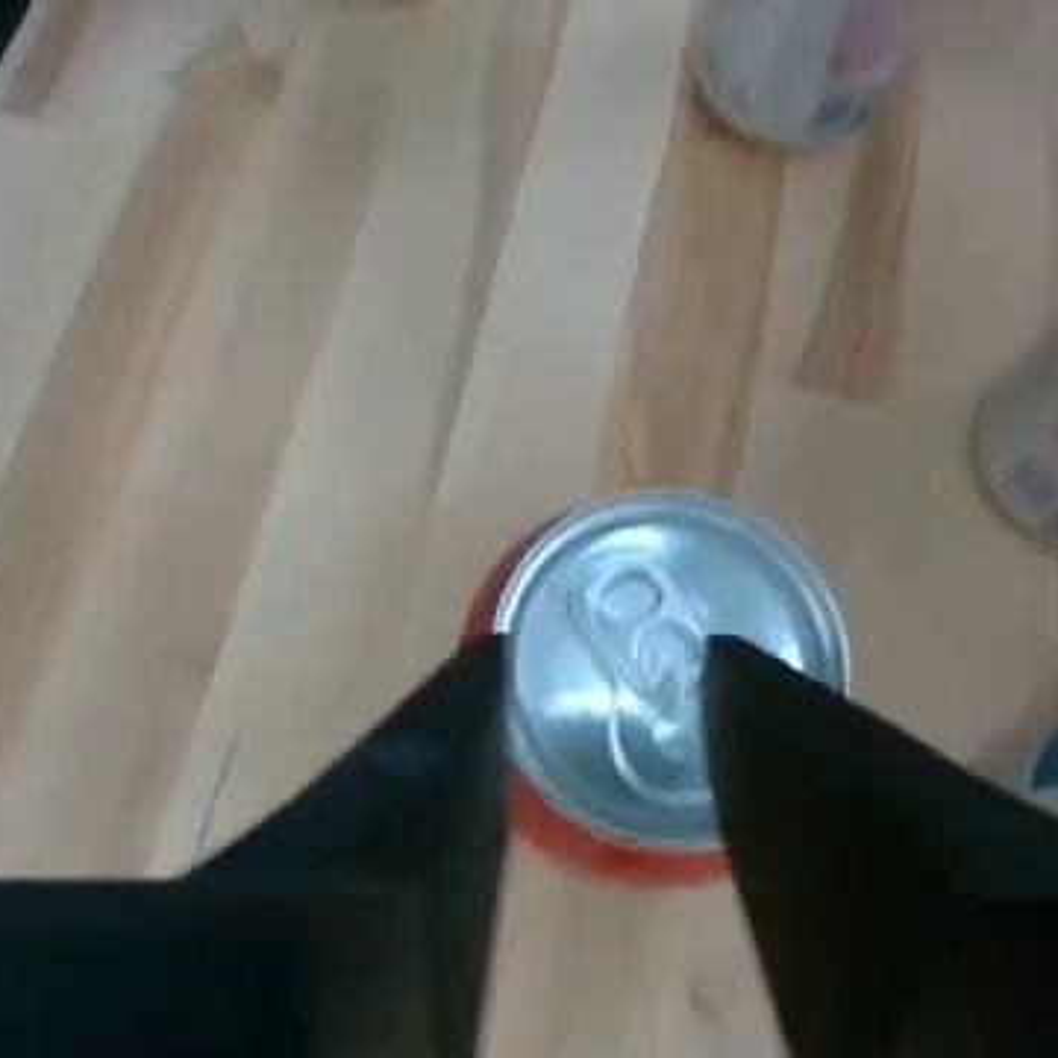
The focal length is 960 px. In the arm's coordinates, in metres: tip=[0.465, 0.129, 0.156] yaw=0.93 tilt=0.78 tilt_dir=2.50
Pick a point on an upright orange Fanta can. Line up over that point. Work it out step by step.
Upright orange Fanta can: pixel (653, 706)
Spot straight below the gripper: (608, 742)
Gap right in the picture ≈ 0.007 m
Gap up in the picture ≈ 0.005 m
Picture right, in the arm's axes = (cos(yaw), sin(yaw)) = (cos(0.93), sin(0.93)) = (0.598, 0.802)
Picture up, in the arm's axes = (-sin(yaw), cos(yaw)) = (-0.802, 0.598)
Move = gap right × picture right + gap up × picture up = 0.007 × (0.598, 0.802) + 0.005 × (-0.802, 0.598) = (0.000, 0.009) m
Target = tip + move = (0.465, 0.129) + (0.000, 0.009) = (0.465, 0.138) m
Distance to move = √(0.000² + 0.009²) = 0.009 m
Lined up to begin with (within 0.02 m)? 0.009 < 0.02, so yes
